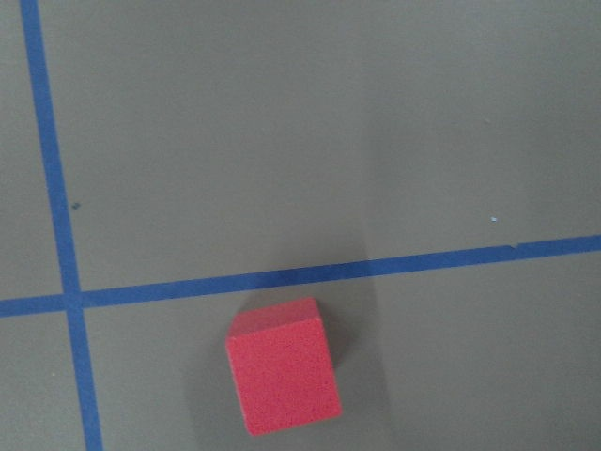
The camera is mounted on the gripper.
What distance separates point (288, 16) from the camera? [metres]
0.252 metres
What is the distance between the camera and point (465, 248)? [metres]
0.265 metres
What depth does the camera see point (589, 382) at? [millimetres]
274 millimetres
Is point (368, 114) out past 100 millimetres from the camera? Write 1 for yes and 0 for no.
1
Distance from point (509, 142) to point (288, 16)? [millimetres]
151 millimetres
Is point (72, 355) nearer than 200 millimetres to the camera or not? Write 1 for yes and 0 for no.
0
